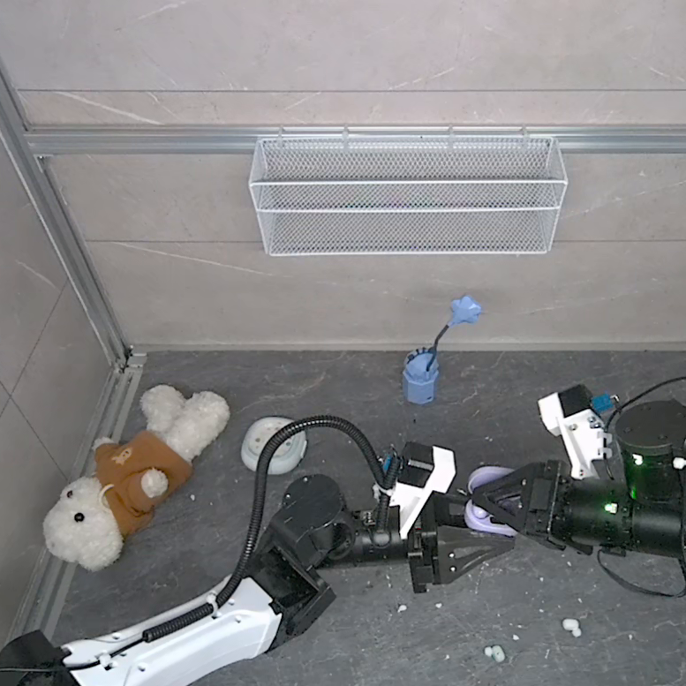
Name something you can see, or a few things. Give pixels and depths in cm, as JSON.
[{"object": "blue cup holder", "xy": [422, 365], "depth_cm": 108.8}, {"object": "white wire mesh basket", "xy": [353, 205], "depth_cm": 89.9}, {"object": "white plush bear toy", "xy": [184, 425], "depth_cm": 98.6}]
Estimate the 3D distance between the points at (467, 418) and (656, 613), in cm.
42.6
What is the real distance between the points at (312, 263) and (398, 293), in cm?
16.5
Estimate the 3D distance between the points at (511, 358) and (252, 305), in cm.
49.7
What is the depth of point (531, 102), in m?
0.910
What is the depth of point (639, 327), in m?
1.246
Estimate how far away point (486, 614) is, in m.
0.904
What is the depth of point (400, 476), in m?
0.580
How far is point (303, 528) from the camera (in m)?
0.565
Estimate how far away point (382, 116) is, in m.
0.923
